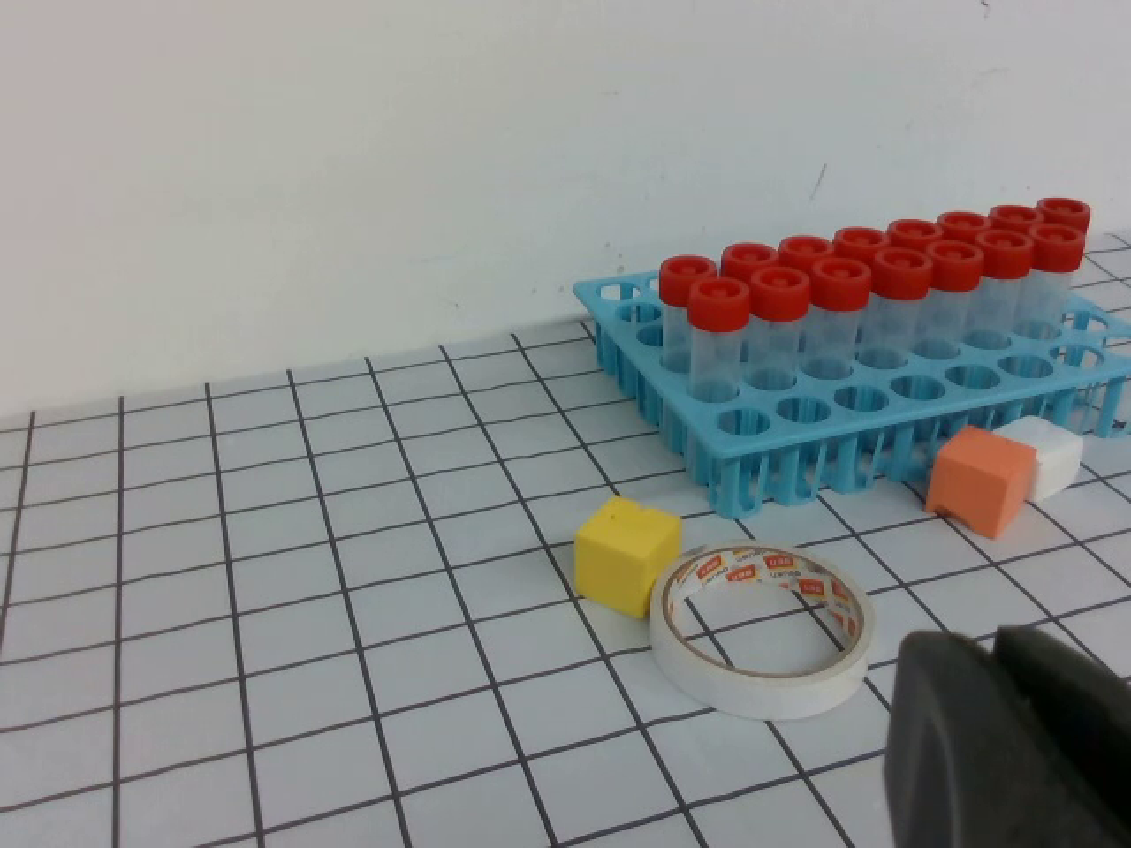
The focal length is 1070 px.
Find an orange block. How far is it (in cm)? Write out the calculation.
Position in the image: (983, 472)
Edge pixels: (936, 465), (1025, 497)
Apparent span = √((1025 - 936)² + (497 - 465)²) = 95 px
Real span ≈ 4.6 cm
Depth = focal length · real span / apparent span = 1070 · 4.6 / 95 = 51.8 cm
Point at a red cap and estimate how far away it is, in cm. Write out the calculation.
Position in the image: (842, 281)
Edge pixels: (812, 285), (870, 285)
Apparent span = 870 - 812 = 58 px
Real span ≈ 2.7 cm
Depth = focal length · real span / apparent span = 1070 · 2.7 / 58 = 49.8 cm
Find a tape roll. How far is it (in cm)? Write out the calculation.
Position in the image: (744, 693)
Edge pixels: (650, 614), (868, 649)
Apparent span = √((868 - 650)² + (649 - 614)²) = 221 px
Real span ≈ 8.8 cm
Depth = focal length · real span / apparent span = 1070 · 8.8 / 221 = 42.6 cm
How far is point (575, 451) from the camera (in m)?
0.59
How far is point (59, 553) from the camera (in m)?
0.51
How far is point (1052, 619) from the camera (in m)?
0.48
